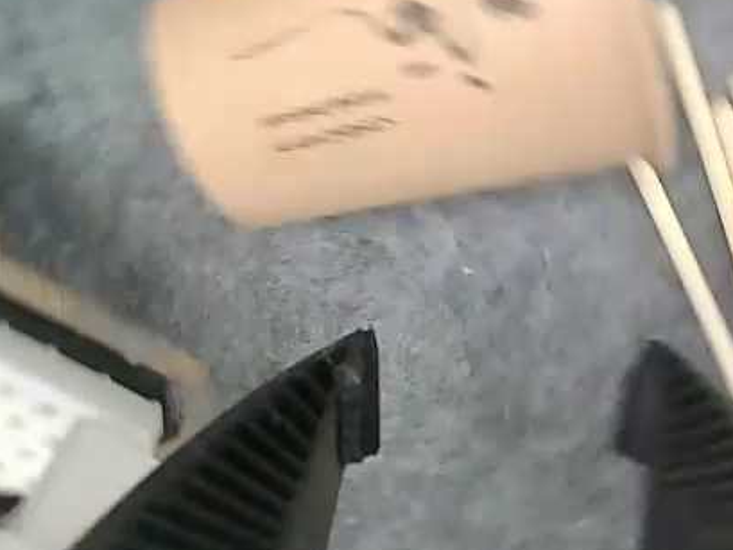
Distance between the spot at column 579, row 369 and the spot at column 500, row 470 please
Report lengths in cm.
4.1 cm

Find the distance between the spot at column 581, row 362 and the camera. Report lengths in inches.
9.1 in

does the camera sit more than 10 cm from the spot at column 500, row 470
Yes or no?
yes

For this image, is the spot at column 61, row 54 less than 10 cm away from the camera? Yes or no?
no

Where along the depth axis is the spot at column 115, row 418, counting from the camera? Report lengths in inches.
8.6 in

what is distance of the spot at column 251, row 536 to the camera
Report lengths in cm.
8.9 cm

